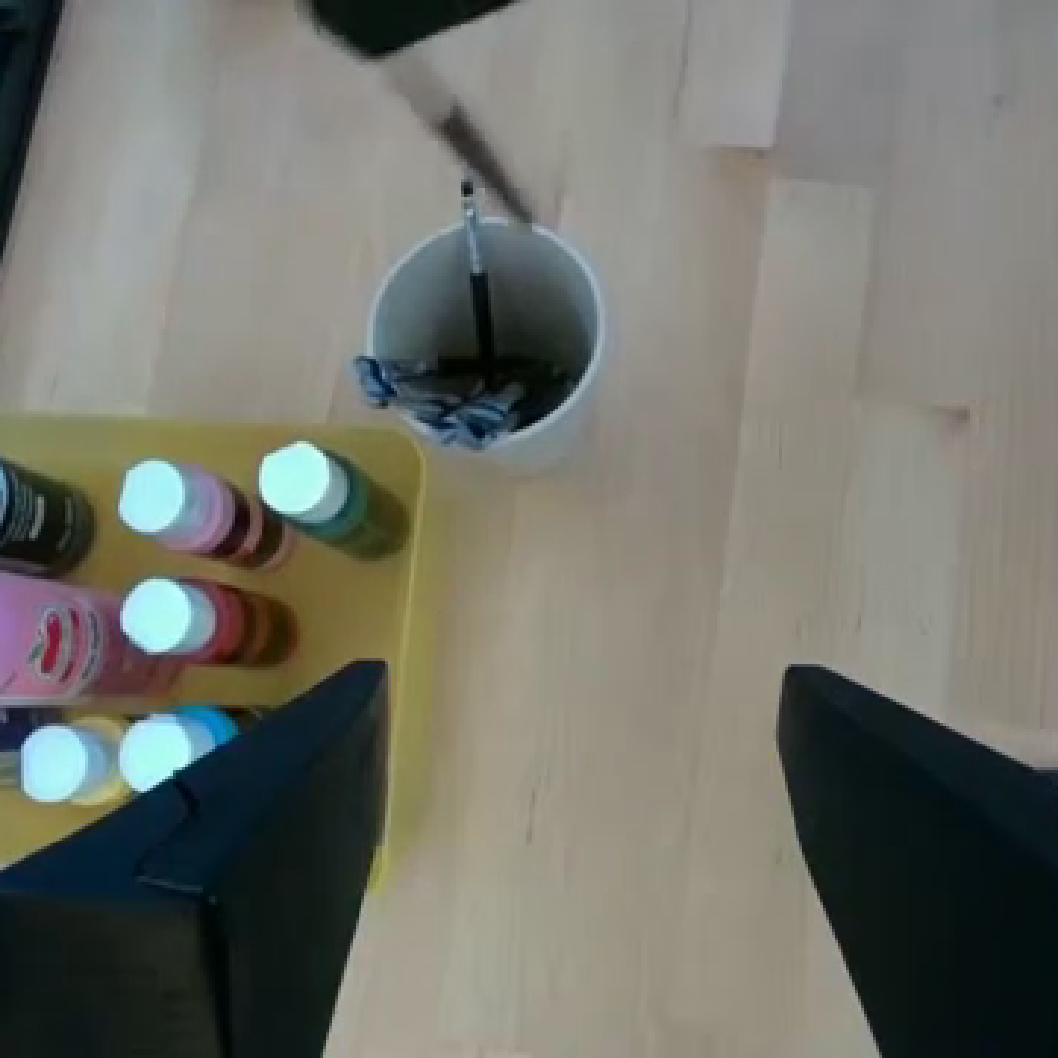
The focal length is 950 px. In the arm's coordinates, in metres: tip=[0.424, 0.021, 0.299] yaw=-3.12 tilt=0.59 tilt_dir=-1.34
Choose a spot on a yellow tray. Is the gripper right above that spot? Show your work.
Yellow tray: pixel (354, 636)
Where the gripper would land: (624, 743)
Offset right in the image ~ -0.119 m
Offset up in the image ~ 0.049 m
Image right, in the arm's axes = (cos(yaw), sin(yaw)) = (cos(-3.12), sin(-3.12)) = (-1.000, -0.022)
Image up, in the arm's axes = (-sin(yaw), cos(yaw)) = (0.022, -1.000)
Move = offset right * image right + offset up * image up = -0.119 * (-1.000, -0.022) + 0.049 * (0.022, -1.000) = (0.120, -0.046) m
Target = tip + move = (0.424, 0.021) + (0.120, -0.046) = (0.544, -0.025) m
Length of the move = sqrt(0.120**2 + (-0.046)**2) = 0.129 m
Lined up (within 0.02 m)? 0.129 >= 0.02, so no
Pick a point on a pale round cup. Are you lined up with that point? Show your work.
Pale round cup: pixel (483, 336)
Where the gripper would land: (624, 743)
Offset right in the image ~ -0.048 m
Offset up in the image ~ 0.153 m
Image right, in the arm's axes = (cos(yaw), sin(yaw)) = (cos(-3.12), sin(-3.12)) = (-1.000, -0.022)
Image up, in the arm's axes = (-sin(yaw), cos(yaw)) = (0.022, -1.000)
Move = offset right * image right + offset up * image up = -0.048 * (-1.000, -0.022) + 0.153 * (0.022, -1.000) = (0.051, -0.152) m
Target = tip + move = (0.424, 0.021) + (0.051, -0.152) = (0.475, -0.131) m
Length of the move = sqrt(0.051**2 + (-0.152)**2) = 0.160 m
Lined up (within 0.02 m)? 0.160 >= 0.02, so no
